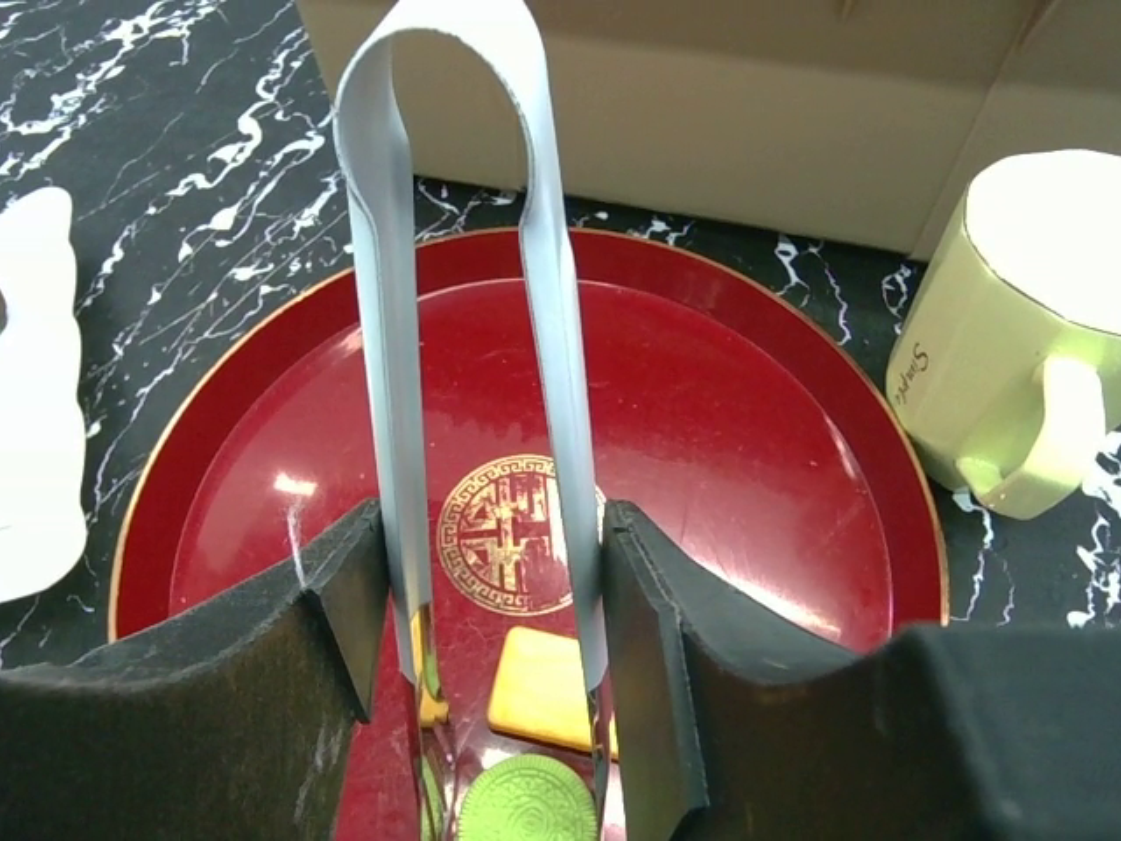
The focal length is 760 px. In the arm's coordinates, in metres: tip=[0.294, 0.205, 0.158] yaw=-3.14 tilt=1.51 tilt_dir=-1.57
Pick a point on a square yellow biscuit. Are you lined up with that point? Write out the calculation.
Square yellow biscuit: pixel (535, 710)
Going straight down, the gripper lands at: (536, 709)
Gap right in the picture ~ 0.000 m
Gap up in the picture ~ -0.001 m
Picture right, in the arm's axes = (cos(yaw), sin(yaw)) = (cos(-3.14), sin(-3.14)) = (-1.000, -0.002)
Picture up, in the arm's axes = (-sin(yaw), cos(yaw)) = (0.002, -1.000)
Move = gap right * picture right + gap up * picture up = 0.000 * (-1.000, -0.002) + (-0.001) * (0.002, -1.000) = (0.000, 0.001) m
Goal = tip + move = (0.294, 0.205) + (0.000, 0.001) = (0.294, 0.206) m
Length of the move = sqrt(0.000**2 + 0.001**2) = 0.001 m
Lined up (within 0.02 m)? 0.001 < 0.02, so yes
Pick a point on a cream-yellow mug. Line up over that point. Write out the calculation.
Cream-yellow mug: pixel (1097, 267)
Going straight down, the gripper lands at: (536, 709)
Gap right in the picture ~ 0.176 m
Gap up in the picture ~ 0.095 m
Picture right, in the arm's axes = (cos(yaw), sin(yaw)) = (cos(-3.14), sin(-3.14)) = (-1.000, -0.002)
Picture up, in the arm's axes = (-sin(yaw), cos(yaw)) = (0.002, -1.000)
Move = gap right * picture right + gap up * picture up = 0.176 * (-1.000, -0.002) + 0.095 * (0.002, -1.000) = (-0.176, -0.095) m
Goal = tip + move = (0.294, 0.205) + (-0.176, -0.095) = (0.118, 0.110) m
Length of the move = sqrt((-0.176)**2 + (-0.095)**2) = 0.200 m
Already lined up (within 0.02 m)? 0.200 >= 0.02, so no
